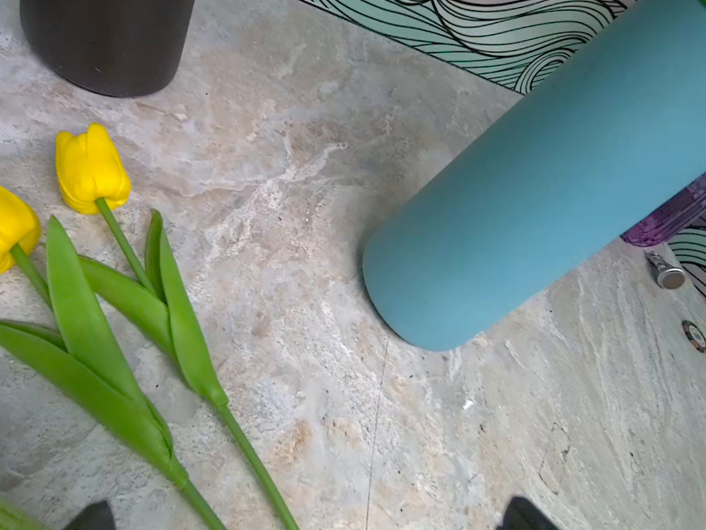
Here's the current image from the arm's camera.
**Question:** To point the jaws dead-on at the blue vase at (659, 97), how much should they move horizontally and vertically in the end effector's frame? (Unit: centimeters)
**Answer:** Aligning the claw with the blue vase at (659, 97) in gripper coordinates takes 14.8 cm to the right and 6.0 cm up.

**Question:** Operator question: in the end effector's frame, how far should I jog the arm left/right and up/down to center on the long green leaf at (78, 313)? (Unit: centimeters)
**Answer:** The gripper should go 10.3 cm to the left and 2.3 cm down.

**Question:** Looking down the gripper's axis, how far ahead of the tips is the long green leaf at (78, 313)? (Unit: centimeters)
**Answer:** 10.7 cm.

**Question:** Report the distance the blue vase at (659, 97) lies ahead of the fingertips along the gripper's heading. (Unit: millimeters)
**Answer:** Approx. 134 mm.

